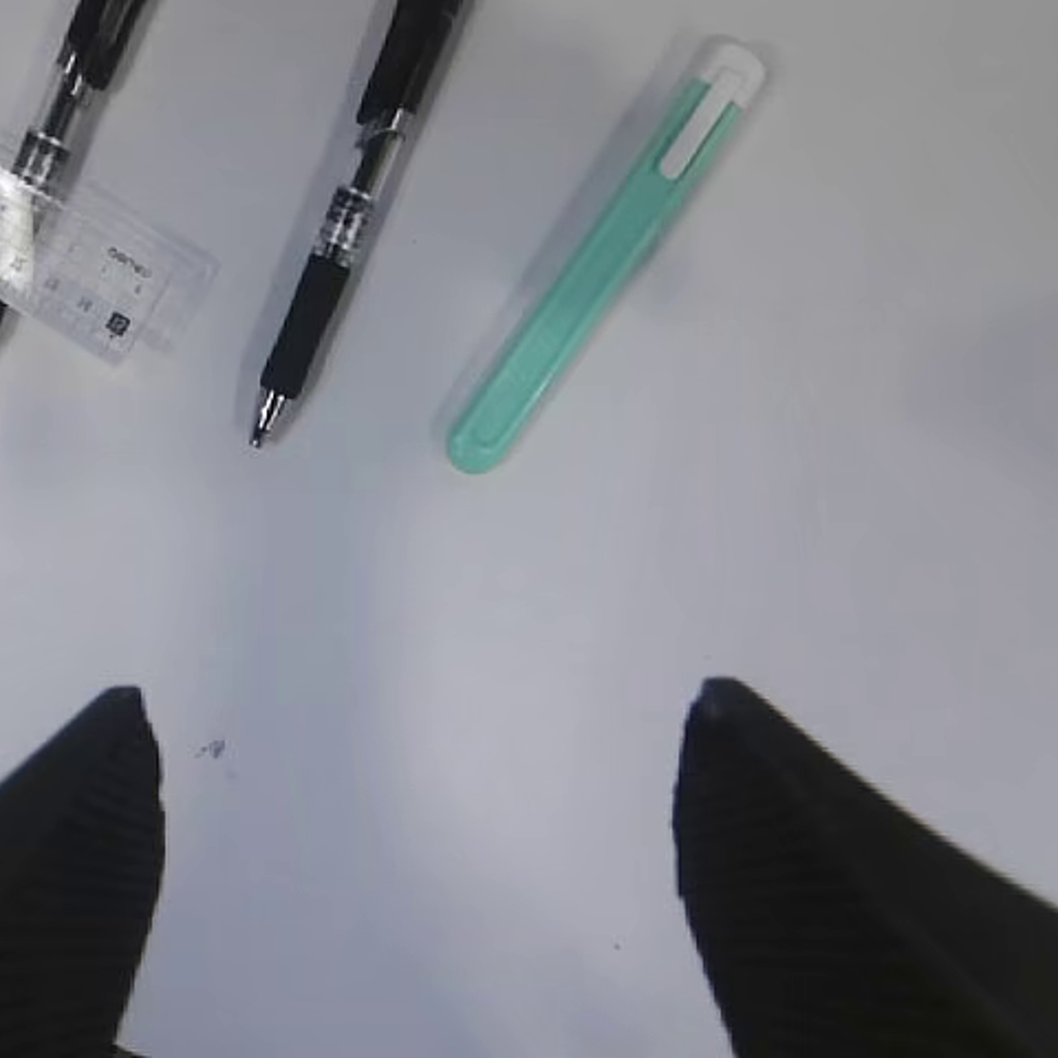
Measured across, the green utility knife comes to 1.5 centimeters.
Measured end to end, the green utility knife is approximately 12.8 centimeters.
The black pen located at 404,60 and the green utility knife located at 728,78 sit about 8.2 centimeters from each other.
